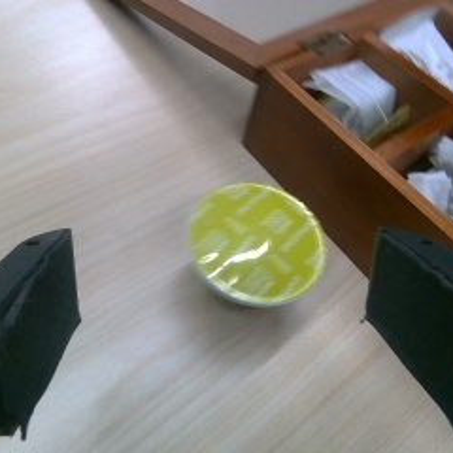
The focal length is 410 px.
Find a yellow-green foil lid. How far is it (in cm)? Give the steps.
Location: (257, 236)
Edges: (191, 244), (325, 244)
Size in pixels = 325 - 191 = 134 px
Real size ≈ 5.1 cm
Distance = focal length · real size / size in pixels = 410 · 5.1 / 134 = 15.6 cm
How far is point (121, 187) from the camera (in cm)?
20.7
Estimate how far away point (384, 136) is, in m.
0.20
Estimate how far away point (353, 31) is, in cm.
20.7
